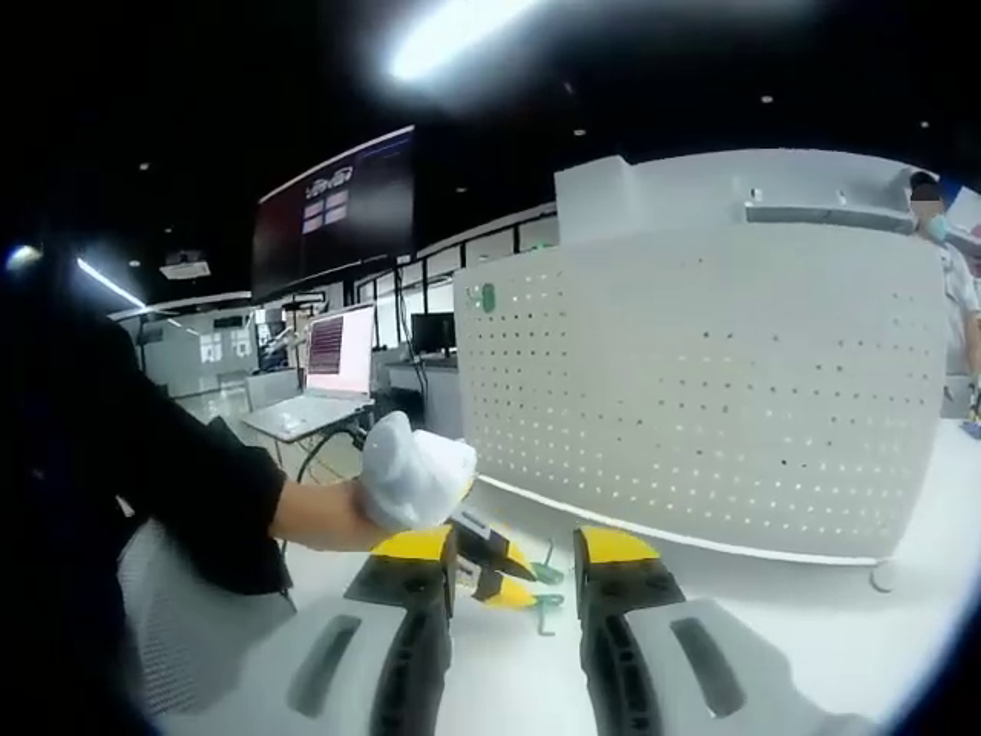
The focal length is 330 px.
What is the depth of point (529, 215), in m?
3.79
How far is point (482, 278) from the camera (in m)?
0.49
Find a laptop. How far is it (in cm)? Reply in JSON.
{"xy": [334, 394], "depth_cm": 78.2}
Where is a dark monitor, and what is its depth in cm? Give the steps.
Pixel: (434, 330)
Endpoints: (434, 313), (434, 351)
Apparent span = 351 - 313 = 38 px
Actual span ≈ 36.9 cm
Depth = focal length × actual span / apparent span = 330 × 36.9 / 38 = 320.4 cm
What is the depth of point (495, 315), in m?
0.48
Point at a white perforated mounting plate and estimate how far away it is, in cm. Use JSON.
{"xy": [730, 387], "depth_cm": 27.8}
